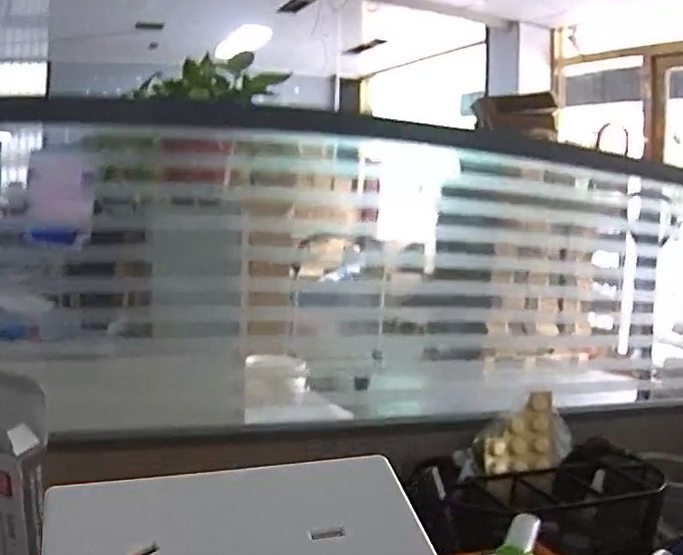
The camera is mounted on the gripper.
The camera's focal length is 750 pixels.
The camera is separated from the spot at (656, 106) by 4.7 metres.
The spot at (102, 378) is at a depth of 0.5 metres.
The spot at (384, 14) sits 5.3 metres from the camera.
The spot at (67, 372) is at a depth of 0.4 metres.
Comparing the spot at (434, 430) with the spot at (551, 57), the object at greater depth is the spot at (551, 57).
The range from the camera to the spot at (341, 33) is 5.3 metres.
The estimated distance from the spot at (67, 372) to the spot at (434, 430) is 0.3 metres.
